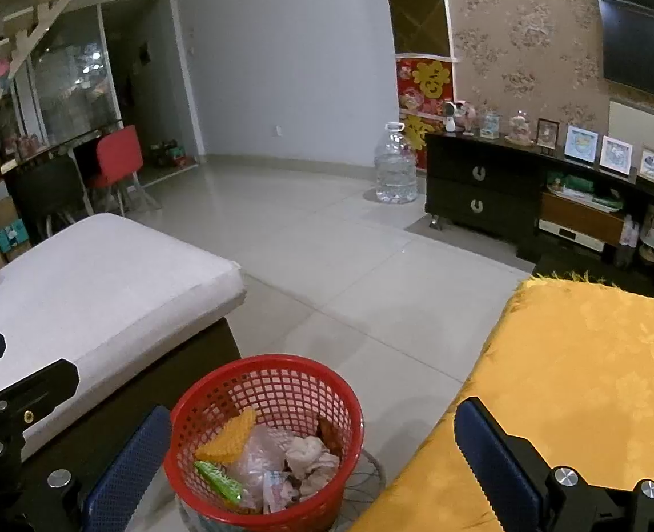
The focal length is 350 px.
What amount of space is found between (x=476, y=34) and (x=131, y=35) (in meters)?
4.350

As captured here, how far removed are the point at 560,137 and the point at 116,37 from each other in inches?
208.93

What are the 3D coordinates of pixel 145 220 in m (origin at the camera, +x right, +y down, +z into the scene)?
(-1.300, -0.356, 2.296)

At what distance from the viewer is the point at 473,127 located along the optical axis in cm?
132.9

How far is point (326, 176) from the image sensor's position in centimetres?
242.7

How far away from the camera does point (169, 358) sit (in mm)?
547

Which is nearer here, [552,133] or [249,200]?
[552,133]

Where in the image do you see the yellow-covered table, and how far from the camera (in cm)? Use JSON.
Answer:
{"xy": [602, 390], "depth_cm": 30.4}

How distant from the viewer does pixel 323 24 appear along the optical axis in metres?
1.891

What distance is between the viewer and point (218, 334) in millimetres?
621

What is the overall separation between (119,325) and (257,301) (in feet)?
2.562

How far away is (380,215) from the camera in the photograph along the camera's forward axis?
5.751 feet

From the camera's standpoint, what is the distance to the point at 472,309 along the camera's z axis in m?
1.060

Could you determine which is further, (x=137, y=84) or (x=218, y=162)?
(x=137, y=84)

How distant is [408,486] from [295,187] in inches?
86.74

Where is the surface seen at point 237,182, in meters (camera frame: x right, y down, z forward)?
(-0.687, -0.662, 2.648)

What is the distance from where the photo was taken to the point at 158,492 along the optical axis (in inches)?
23.89

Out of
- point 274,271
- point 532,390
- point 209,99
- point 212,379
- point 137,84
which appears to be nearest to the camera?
point 532,390
